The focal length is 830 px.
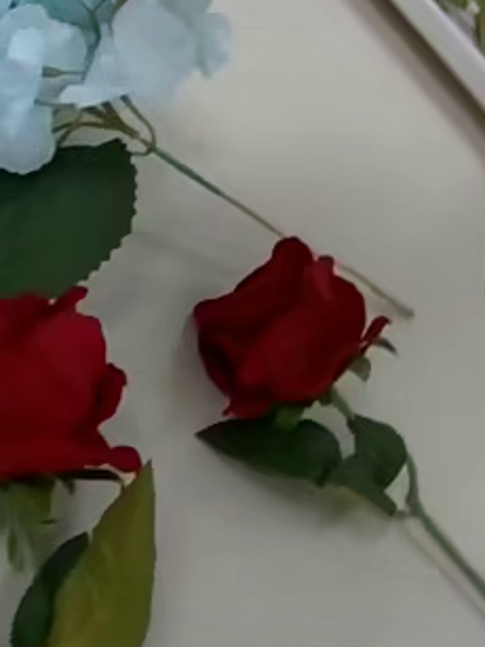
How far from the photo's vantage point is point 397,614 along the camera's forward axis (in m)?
0.385

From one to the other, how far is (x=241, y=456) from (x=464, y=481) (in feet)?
0.526

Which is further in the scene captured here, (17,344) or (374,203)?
(374,203)

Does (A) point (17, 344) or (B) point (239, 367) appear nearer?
(A) point (17, 344)

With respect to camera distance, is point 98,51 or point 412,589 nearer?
point 98,51

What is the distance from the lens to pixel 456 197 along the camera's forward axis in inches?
24.12

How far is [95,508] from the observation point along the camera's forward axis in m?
0.324

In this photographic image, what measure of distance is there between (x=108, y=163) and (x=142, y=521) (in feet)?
0.531

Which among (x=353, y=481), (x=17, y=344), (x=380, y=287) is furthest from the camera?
(x=380, y=287)

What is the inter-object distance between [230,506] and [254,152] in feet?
0.741

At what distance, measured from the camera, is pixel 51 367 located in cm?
26.9

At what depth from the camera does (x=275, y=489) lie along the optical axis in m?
0.378

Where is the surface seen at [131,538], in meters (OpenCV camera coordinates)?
(-0.035, 0.069, 0.266)

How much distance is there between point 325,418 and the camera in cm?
41.9

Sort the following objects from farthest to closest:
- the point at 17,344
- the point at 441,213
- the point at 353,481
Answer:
1. the point at 441,213
2. the point at 353,481
3. the point at 17,344

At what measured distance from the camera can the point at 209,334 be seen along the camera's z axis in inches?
14.98

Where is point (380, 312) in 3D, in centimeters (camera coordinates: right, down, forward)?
(8.2, -0.6, 48.9)

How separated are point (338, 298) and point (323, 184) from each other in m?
0.165

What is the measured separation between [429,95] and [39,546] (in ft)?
1.659

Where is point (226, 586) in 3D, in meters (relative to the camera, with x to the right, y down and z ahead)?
(-0.006, 0.108, 0.340)

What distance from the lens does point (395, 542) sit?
0.407 metres

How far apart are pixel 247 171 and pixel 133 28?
16.7 cm

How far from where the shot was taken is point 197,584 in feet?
1.093
